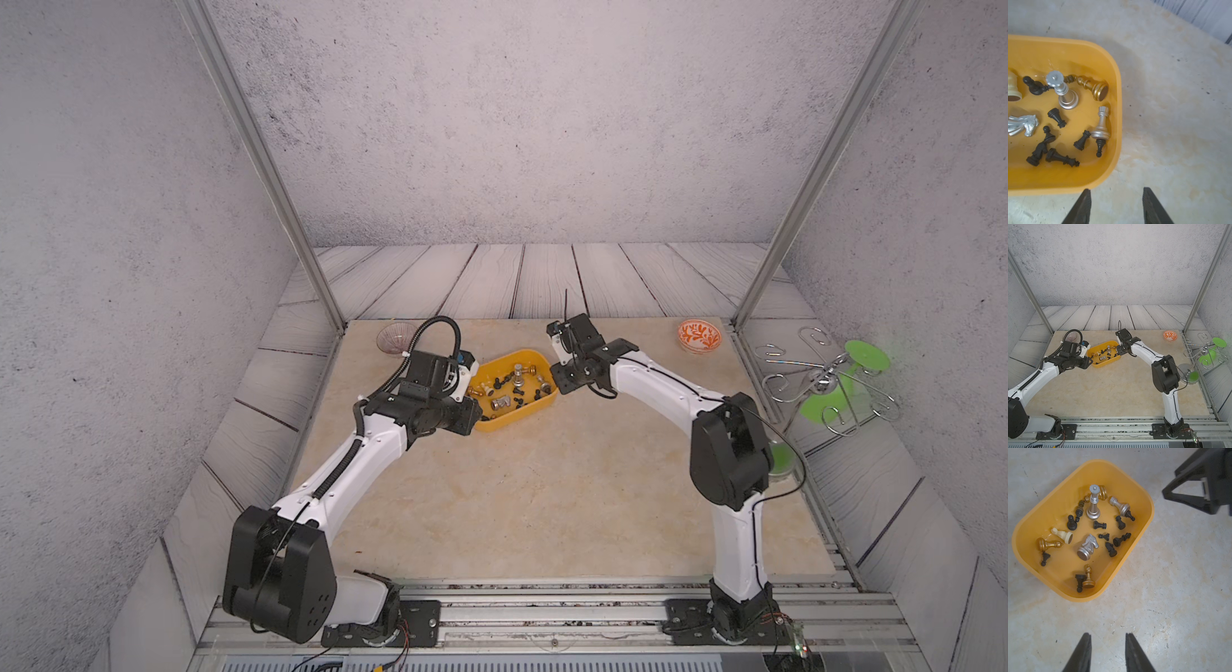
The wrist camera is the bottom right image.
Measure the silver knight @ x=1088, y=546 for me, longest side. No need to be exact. Roughly 52 millimeters.
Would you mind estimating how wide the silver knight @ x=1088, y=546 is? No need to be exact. Roughly 26 millimeters.
